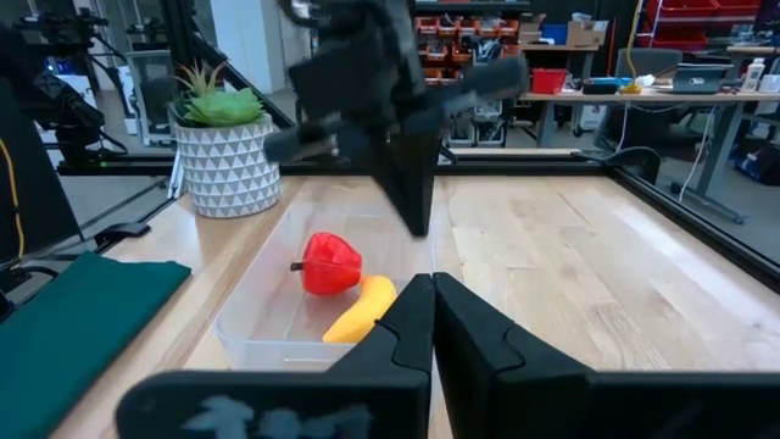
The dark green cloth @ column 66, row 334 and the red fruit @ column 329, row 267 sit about 22.2 cm from each other.
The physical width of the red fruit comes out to 5.6 cm.
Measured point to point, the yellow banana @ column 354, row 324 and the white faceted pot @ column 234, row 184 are 32.5 cm apart.
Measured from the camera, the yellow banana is 31.0 cm away.
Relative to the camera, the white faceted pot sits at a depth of 54.1 cm.
